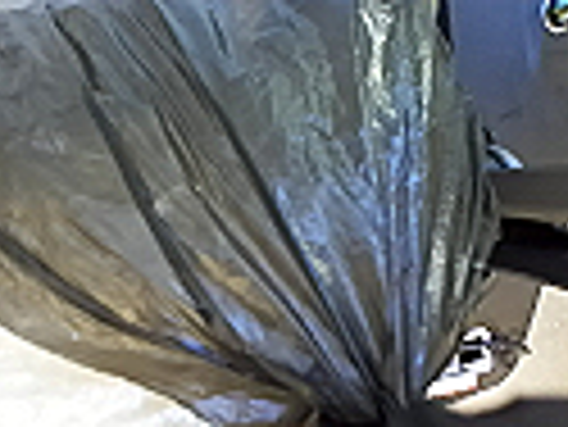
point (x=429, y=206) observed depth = 13.8 centimetres
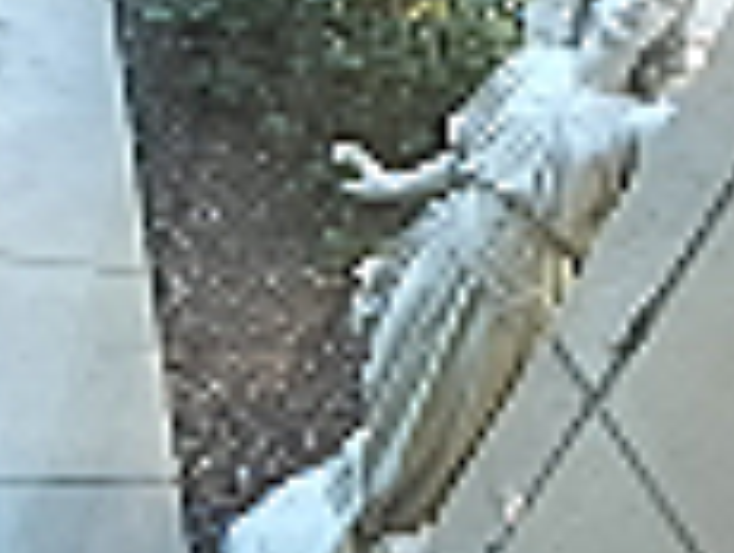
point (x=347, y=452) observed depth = 155.8 centimetres
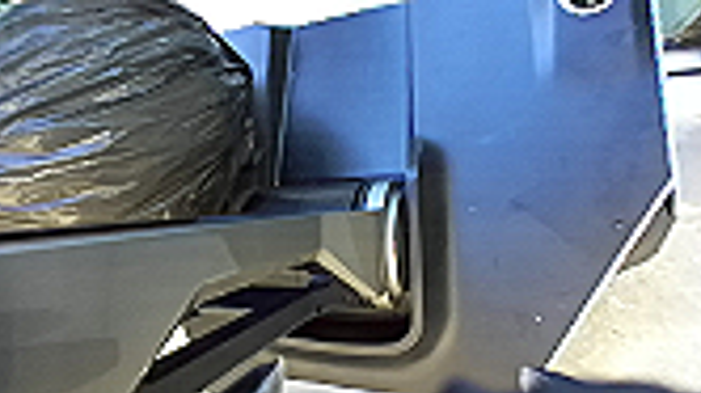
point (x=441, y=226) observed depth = 38.8 centimetres
